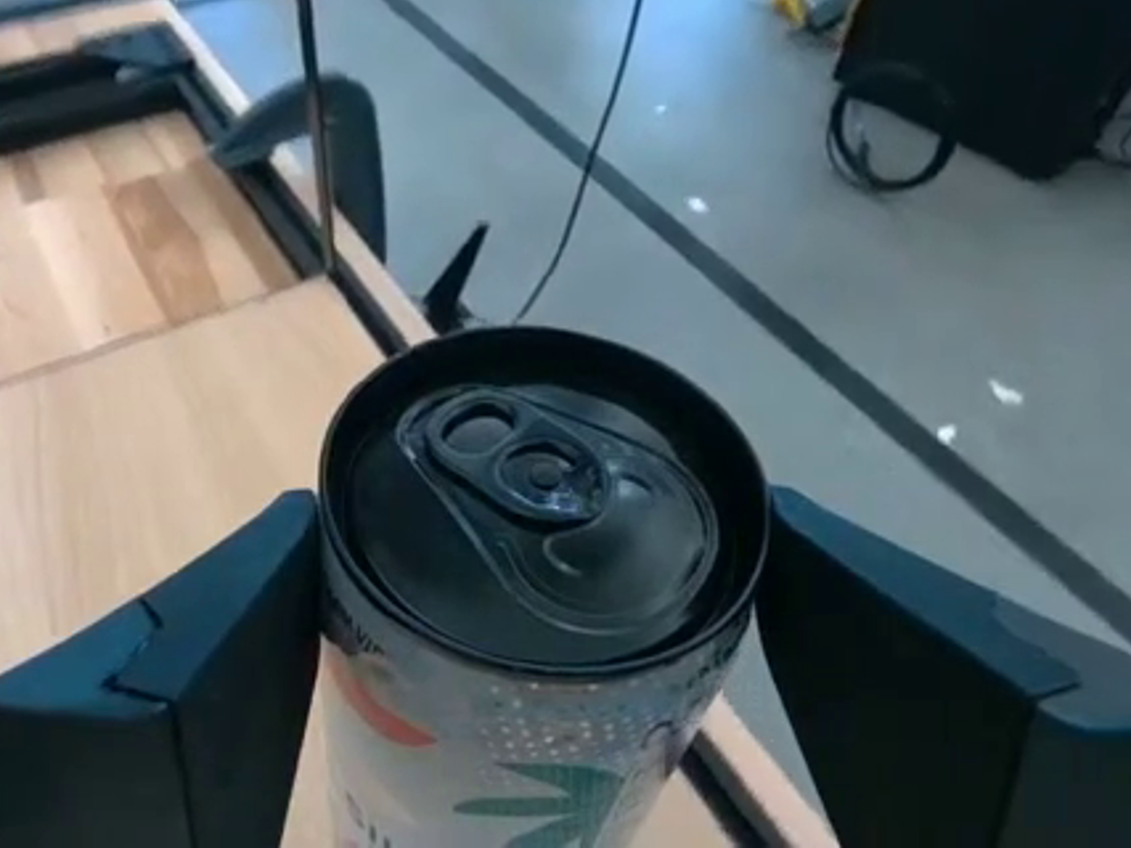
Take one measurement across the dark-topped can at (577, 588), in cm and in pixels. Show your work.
Actual span ≈ 4.6 cm
Opposite edges: (329, 588), (753, 588)
Span in the image = 753 − 329 = 424 px
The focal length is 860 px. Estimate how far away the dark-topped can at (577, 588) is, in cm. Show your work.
Depth = focal length × actual span ÷ span in the image = 860 × 4.6 ÷ 424 = 9.3 cm
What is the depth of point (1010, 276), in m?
1.773
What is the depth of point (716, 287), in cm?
172.9
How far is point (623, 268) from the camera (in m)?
1.763
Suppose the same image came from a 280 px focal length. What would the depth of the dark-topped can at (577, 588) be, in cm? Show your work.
Depth = focal length × actual span ÷ span in the image = 280 × 4.6 ÷ 424 = 3.0 cm
